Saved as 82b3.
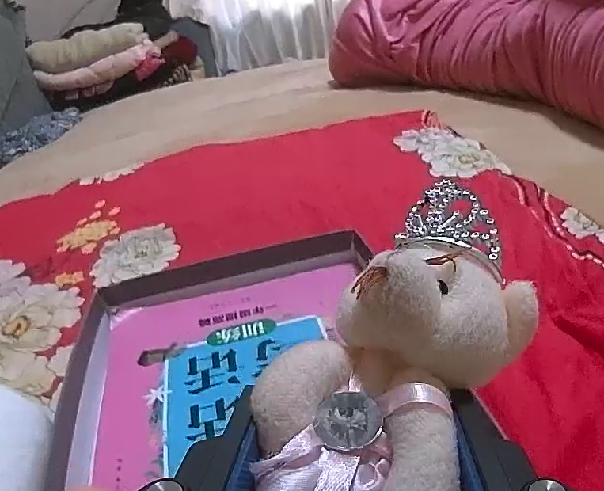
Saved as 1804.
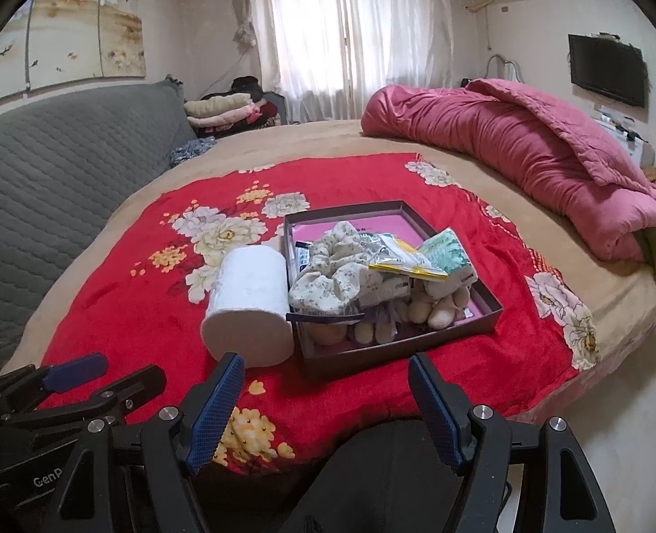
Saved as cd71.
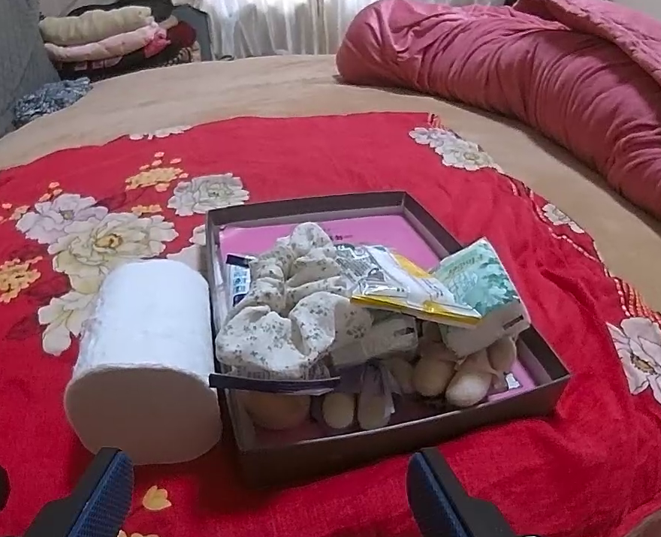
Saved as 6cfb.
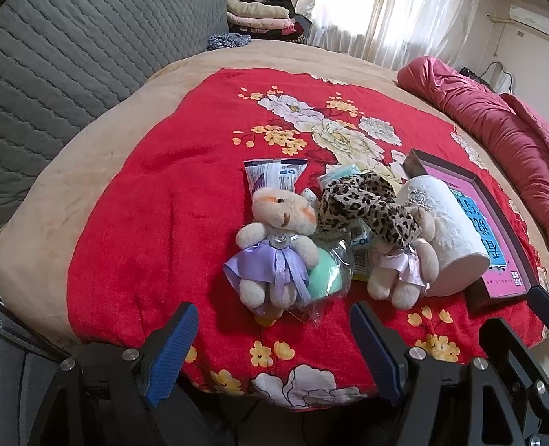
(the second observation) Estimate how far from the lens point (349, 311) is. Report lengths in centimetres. 25.0cm
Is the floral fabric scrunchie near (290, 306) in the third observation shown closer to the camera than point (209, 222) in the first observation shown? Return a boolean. true
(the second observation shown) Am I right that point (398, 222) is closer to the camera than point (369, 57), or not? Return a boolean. true
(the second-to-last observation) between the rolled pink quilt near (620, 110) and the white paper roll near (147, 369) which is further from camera the rolled pink quilt
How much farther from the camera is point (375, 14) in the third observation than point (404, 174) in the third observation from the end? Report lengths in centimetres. 44.2cm
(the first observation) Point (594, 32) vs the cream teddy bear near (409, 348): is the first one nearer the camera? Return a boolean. false
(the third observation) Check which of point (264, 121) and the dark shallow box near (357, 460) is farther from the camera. point (264, 121)
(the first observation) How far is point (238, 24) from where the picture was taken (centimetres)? 262.5cm
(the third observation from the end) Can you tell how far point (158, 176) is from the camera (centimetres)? 117.5cm
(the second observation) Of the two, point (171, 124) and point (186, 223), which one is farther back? point (171, 124)
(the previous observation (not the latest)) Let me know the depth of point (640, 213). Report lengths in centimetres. 60.0cm
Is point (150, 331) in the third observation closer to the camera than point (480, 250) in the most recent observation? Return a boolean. false
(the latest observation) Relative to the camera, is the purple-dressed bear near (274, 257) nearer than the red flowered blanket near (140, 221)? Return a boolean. true
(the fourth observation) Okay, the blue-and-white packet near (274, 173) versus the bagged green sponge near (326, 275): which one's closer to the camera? the bagged green sponge
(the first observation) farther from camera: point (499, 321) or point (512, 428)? point (512, 428)
